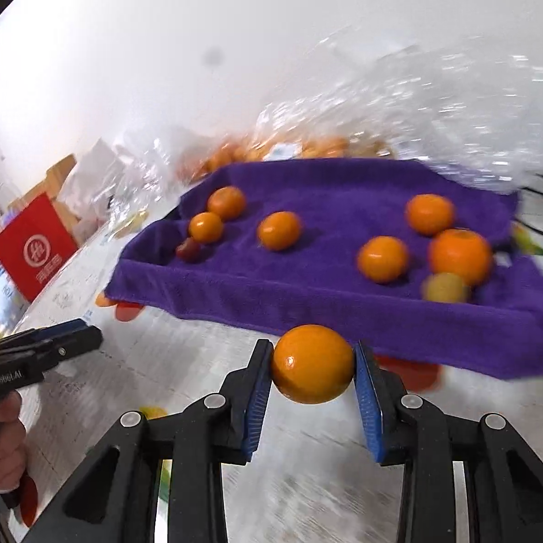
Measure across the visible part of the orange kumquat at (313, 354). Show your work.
True span ~ 3.2 cm
Edge pixels: (313, 324), (313, 404)
Span in pixels = 404 - 324 = 80 px
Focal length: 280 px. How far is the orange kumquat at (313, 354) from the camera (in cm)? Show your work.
Depth = focal length * true span / span in pixels = 280 * 3.2 / 80 = 11.2 cm
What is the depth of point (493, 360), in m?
0.131
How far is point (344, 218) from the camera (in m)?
0.268
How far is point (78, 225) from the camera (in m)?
0.590
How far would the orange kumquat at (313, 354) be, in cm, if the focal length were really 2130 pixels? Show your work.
Depth = focal length * true span / span in pixels = 2130 * 3.2 / 80 = 85.2 cm
